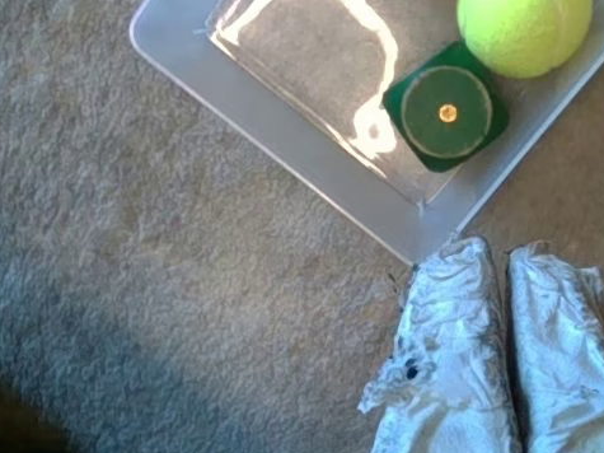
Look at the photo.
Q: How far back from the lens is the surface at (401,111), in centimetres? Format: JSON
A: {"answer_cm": 41.0}
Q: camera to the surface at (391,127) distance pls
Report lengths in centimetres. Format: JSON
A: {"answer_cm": 45.7}
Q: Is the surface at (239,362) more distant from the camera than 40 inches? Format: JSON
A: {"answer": false}
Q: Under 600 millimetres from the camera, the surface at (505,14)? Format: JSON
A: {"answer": true}
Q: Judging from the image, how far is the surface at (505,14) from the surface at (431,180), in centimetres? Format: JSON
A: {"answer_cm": 10.5}
